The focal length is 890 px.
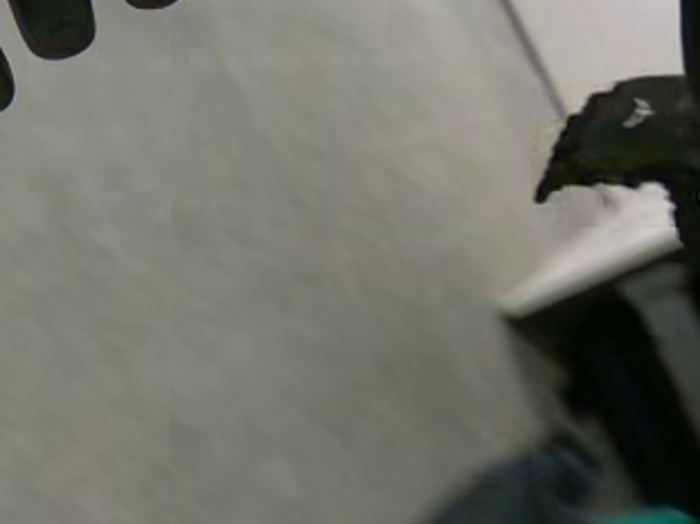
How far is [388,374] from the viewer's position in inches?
52.41

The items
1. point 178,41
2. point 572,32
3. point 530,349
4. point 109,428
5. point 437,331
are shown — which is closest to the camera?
point 109,428

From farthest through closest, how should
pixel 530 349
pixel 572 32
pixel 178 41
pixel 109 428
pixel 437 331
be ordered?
pixel 572 32
pixel 530 349
pixel 437 331
pixel 178 41
pixel 109 428

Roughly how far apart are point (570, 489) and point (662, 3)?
1.910 metres

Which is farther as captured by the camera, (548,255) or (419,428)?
(548,255)

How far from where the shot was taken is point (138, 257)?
3.315 feet

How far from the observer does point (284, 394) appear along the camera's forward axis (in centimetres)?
111.8

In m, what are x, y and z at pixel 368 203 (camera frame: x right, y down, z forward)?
(0.029, -0.097, 1.497)

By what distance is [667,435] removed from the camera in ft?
5.948

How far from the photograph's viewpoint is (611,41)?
230.8 cm

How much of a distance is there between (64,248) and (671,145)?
0.621 m

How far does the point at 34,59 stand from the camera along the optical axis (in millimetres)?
1011

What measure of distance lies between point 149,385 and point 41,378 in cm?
13.6

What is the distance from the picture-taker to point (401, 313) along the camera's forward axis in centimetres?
143.9

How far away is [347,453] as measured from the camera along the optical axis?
117.0 centimetres

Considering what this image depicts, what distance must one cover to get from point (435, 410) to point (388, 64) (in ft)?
2.470

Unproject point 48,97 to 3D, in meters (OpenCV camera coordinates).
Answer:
(-0.343, -0.187, 1.002)

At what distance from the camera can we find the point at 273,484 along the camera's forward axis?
1.033 metres

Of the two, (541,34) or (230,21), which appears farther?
(541,34)

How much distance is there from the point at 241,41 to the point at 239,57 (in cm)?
3.5

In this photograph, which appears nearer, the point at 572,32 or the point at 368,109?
the point at 368,109

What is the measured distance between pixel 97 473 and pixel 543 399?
1098mm

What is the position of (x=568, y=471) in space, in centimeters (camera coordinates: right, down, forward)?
(14.4, 13.9, 58.4)
